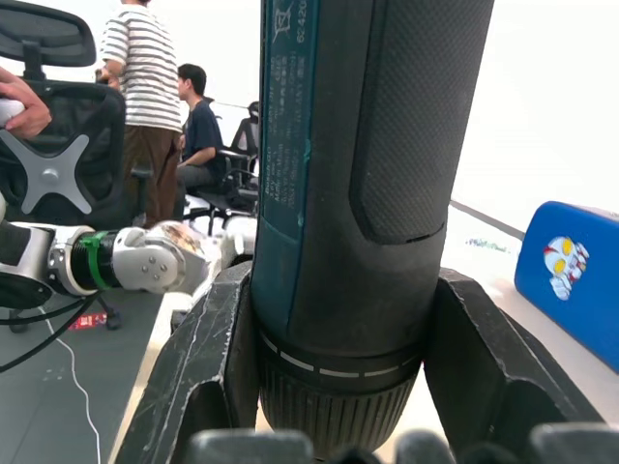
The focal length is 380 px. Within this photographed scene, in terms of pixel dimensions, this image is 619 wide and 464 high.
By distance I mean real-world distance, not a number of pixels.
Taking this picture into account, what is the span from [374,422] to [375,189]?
2.04 inches

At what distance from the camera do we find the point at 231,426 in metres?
0.060

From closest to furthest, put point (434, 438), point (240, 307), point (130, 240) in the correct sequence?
point (434, 438)
point (240, 307)
point (130, 240)

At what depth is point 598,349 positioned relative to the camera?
522 millimetres

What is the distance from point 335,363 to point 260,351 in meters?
0.017

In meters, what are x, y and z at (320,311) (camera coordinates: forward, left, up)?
(0.066, -0.002, -0.014)

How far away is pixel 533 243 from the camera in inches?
26.75

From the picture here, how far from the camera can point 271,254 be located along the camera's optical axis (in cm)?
6.8

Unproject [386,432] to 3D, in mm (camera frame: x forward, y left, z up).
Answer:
(86, -17, -45)

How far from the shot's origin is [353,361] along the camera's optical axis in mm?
71

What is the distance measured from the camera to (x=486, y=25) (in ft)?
0.191

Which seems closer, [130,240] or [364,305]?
[364,305]

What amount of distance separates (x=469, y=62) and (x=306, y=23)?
0.085ft

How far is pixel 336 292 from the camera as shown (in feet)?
0.211

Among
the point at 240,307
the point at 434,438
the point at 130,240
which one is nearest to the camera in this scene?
the point at 434,438

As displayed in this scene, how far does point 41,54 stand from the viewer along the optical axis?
1.051 m

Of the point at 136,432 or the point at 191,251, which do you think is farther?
the point at 191,251

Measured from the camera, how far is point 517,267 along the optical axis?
2.324ft

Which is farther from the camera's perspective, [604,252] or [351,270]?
[604,252]

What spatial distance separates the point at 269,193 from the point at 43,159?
1394mm

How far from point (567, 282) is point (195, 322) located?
67.8cm

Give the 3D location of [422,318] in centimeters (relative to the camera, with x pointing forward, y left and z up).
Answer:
(7.4, -2.2, -1.7)
